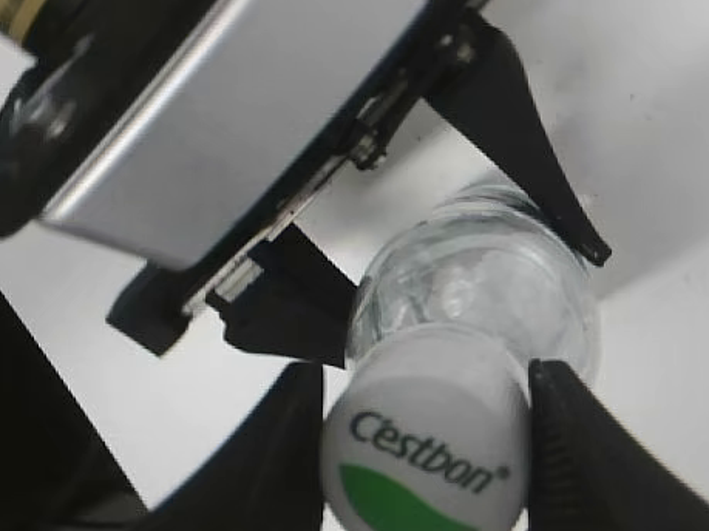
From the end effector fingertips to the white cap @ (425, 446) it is 0.02 m.
